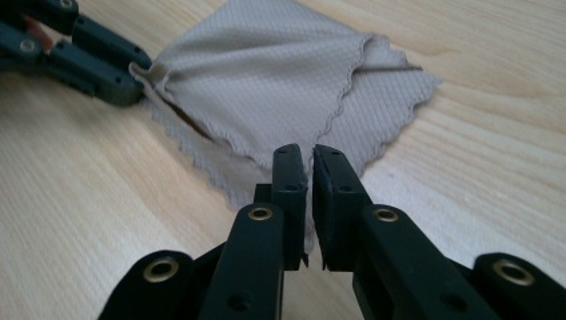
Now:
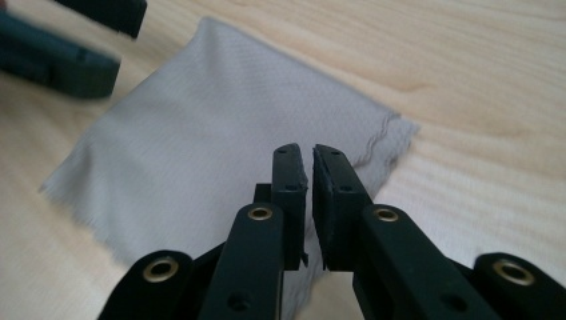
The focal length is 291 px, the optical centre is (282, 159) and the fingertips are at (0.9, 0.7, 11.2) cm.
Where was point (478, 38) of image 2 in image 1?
[505, 9]
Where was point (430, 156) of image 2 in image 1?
[448, 111]
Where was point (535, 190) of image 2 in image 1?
[549, 144]
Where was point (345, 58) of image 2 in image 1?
[373, 24]
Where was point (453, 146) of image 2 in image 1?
[471, 104]
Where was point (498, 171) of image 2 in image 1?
[514, 126]
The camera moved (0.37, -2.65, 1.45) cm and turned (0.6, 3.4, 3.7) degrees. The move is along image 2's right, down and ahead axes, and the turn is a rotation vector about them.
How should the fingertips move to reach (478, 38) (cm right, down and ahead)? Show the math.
Same point in image 1: (505, 9)
Lens distortion: small
With the camera's turn undone = (505, 9) rotated by (-0.6, -3.4, -3.7) degrees = (468, 6)
Disparity in y = 6 - 38 = -32 px
Pixels from centre = 6 - 159 = -153 px
Depth = (focal length · move down - pixels from centre · move ahead) / disparity = (291 · (-2.65) - (-153) · 1.45) / (-32) = (-771.15 - (-221.85)) / (-32) = -549.3 / (-32) = 17.2 cm
Right of the camera ≈ 11.7 cm
Down from the camera ≈ -7.3 cm
From the fingertips = (right, down, depth) - fingertips = (11.7, -7.3, 17.2) - (0.9, 0.7, 11.2) = (10.8, -8.0, 6.0) cm
Would closing now pinch that exact spot? no
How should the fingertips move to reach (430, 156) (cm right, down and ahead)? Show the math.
Same point in image 1: (448, 111)
Lens distortion: small
With the camera's turn undone = (448, 111) rotated by (-0.6, -3.4, -3.7) degrees = (422, 106)
Disparity in y = 106 - 156 = -50 px
Pixels from centre = 106 - 159 = -53 px
Depth = (focal length · move down - pixels from centre · move ahead) / disparity = (291 · (-2.65) - (-53) · 1.45) / (-50) = (-771.15 - (-76.85)) / (-50) = -694.3 / (-50) = 13.9 cm
Right of the camera = (x - centre x) · depth / focal length = (430 - 282) · 13.9 / 291 = 7.1 cm
Down from the camera = (y - centre y) · depth / focal length = (156 - 159) · 13.9 / 291 = -0.1 cm
From the fingertips = (right, down, depth) - fingertips = (7.1, -0.1, 13.9) - (0.9, 0.7, 11.2) = (6.2, -0.8, 2.7) cm
Would closing now pinch that exact spot? no
